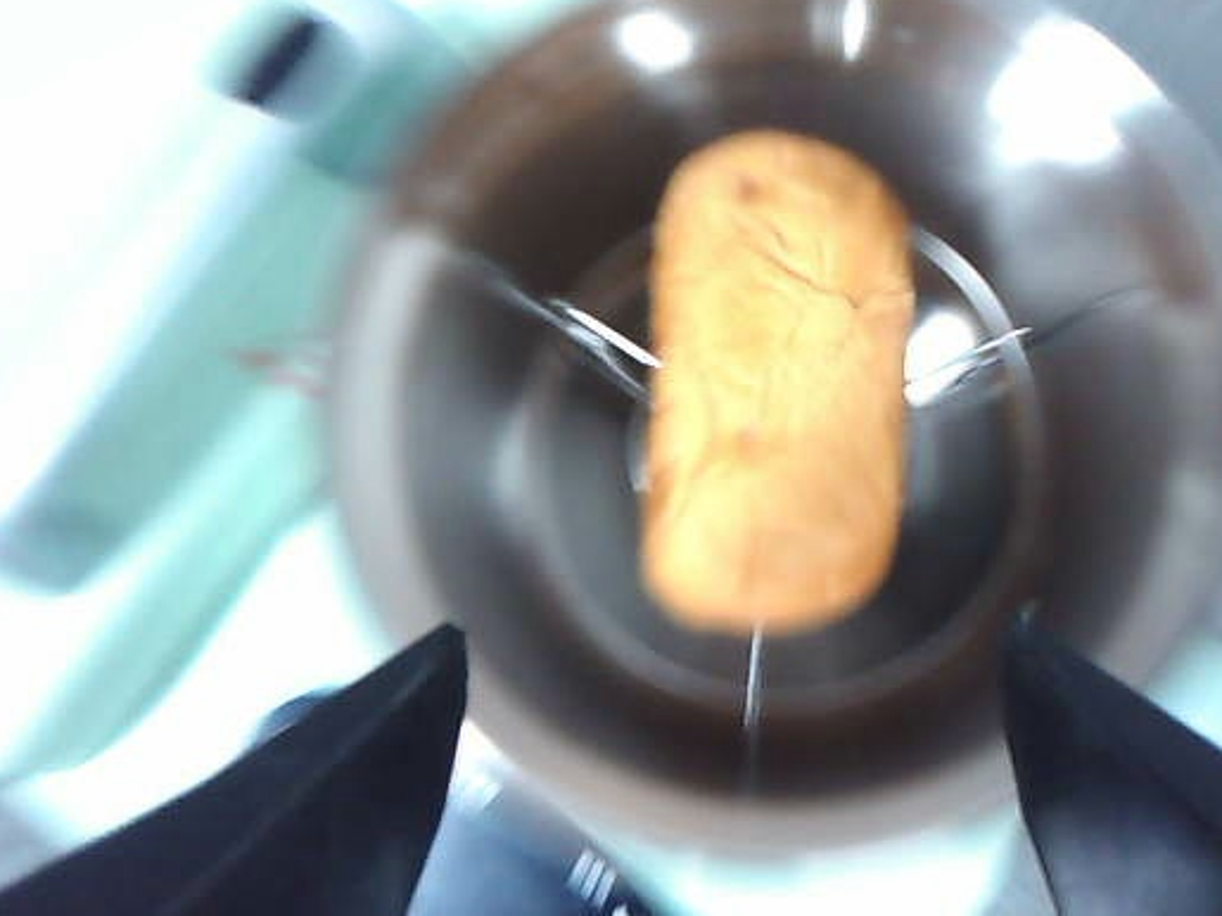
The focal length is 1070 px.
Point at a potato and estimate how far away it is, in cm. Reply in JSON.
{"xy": [772, 376], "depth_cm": 17.3}
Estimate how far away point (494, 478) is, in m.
0.208
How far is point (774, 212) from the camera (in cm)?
17.9
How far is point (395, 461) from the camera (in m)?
0.184
